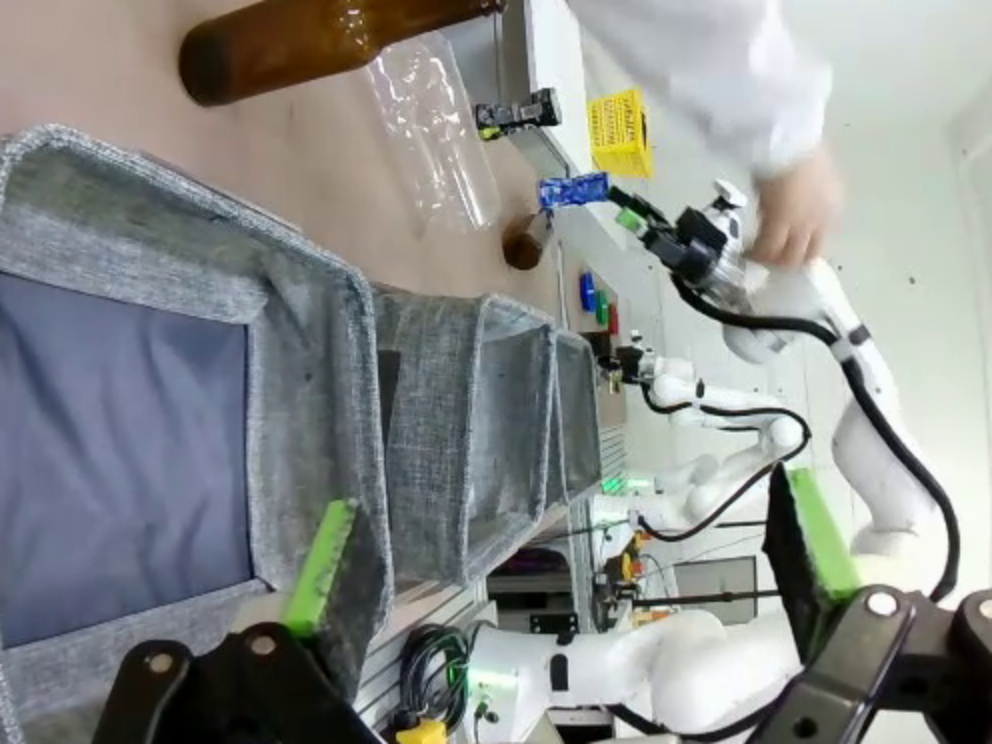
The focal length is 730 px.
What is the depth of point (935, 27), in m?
2.294
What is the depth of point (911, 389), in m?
3.318
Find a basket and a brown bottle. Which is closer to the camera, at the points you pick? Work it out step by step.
Basket: at (615, 117), depth ≈ 234.5 cm
Brown bottle: at (323, 29), depth ≈ 35.2 cm
Compare the depths: 35.2 < 234.5
Closer: brown bottle
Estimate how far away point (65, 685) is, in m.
0.238
